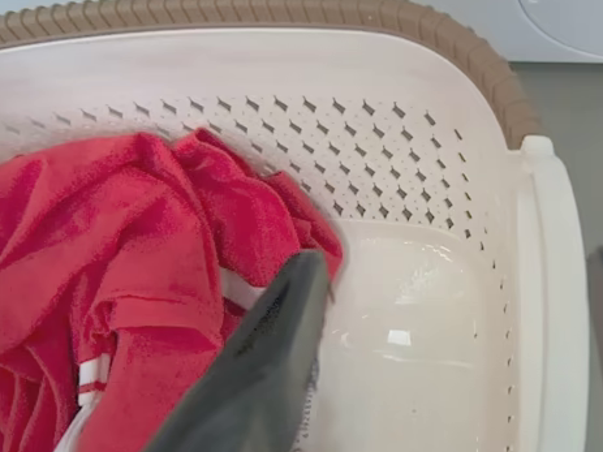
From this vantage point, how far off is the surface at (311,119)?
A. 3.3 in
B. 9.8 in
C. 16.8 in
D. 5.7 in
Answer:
B
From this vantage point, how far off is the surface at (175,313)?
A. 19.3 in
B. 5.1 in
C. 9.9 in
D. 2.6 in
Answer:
C
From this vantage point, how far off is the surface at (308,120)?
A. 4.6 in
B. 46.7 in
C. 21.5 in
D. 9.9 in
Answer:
D
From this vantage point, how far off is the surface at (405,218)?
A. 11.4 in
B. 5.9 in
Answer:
A
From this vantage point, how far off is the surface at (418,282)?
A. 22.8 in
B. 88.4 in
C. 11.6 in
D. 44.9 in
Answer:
C
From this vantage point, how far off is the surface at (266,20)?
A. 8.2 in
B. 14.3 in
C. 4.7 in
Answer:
A
